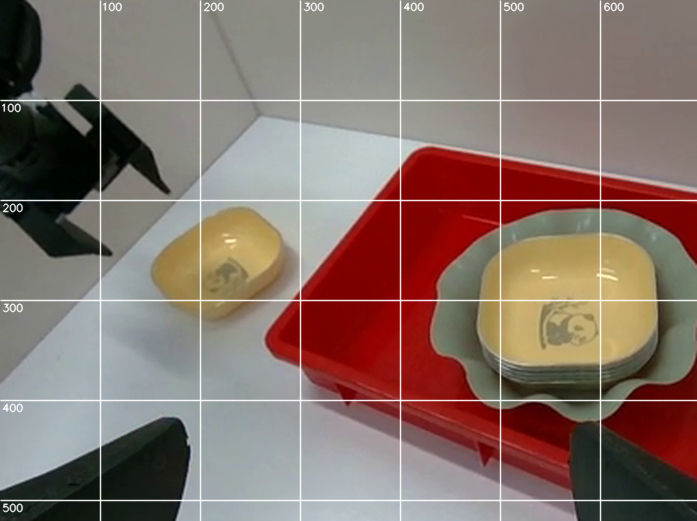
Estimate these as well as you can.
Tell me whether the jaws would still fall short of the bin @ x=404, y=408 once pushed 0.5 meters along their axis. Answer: no
